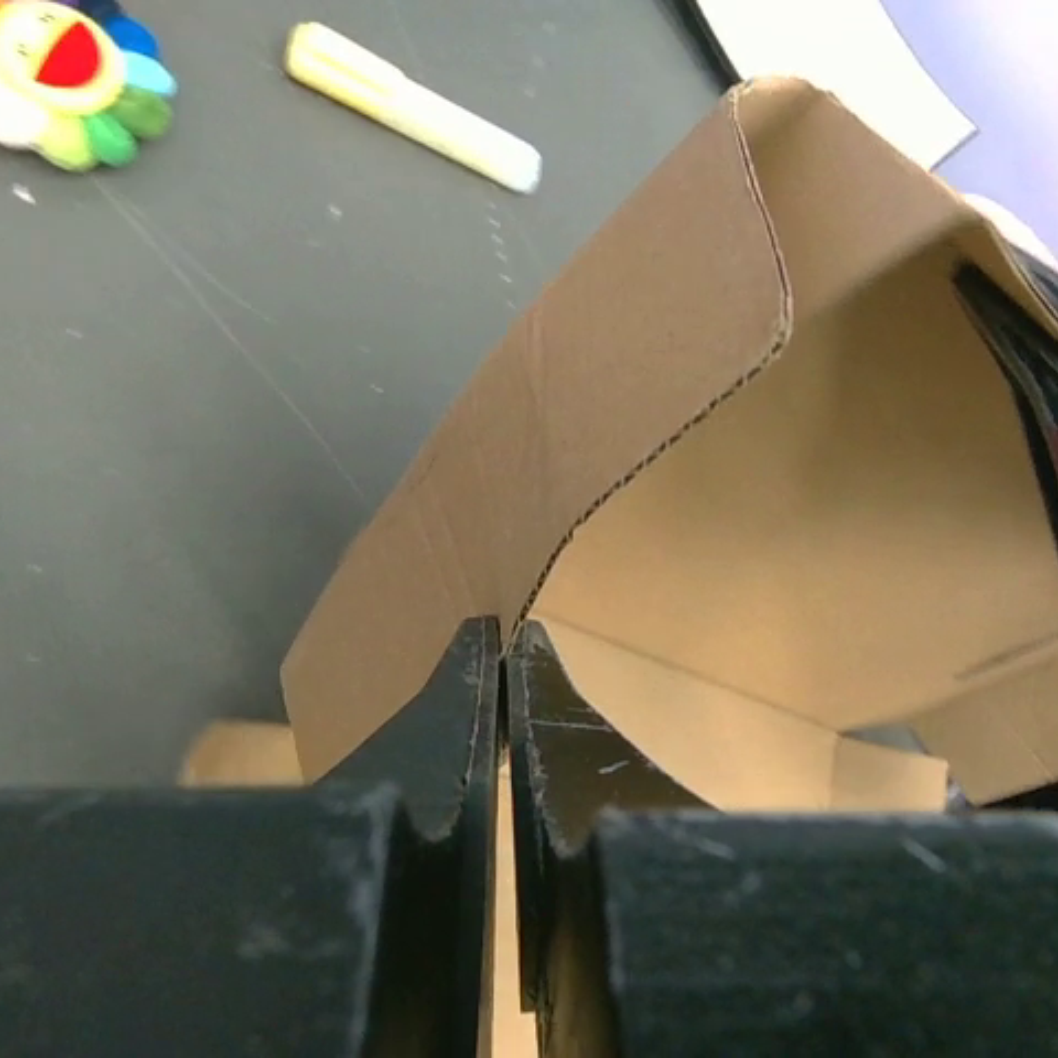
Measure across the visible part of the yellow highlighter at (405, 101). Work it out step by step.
Physical span ≈ 12.1 cm
Edges: (289, 42), (540, 170)
Span in the image = √((540 - 289)² + (170 - 42)²) = 282 px
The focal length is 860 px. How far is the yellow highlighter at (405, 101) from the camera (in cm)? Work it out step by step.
Depth = focal length · physical span / span in the image = 860 · 12.1 / 282 = 36.9 cm
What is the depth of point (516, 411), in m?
0.149
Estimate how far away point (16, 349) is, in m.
0.275
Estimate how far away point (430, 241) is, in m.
0.371
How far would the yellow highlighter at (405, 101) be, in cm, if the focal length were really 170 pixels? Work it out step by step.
Depth = focal length · physical span / span in the image = 170 · 12.1 / 282 = 7.3 cm
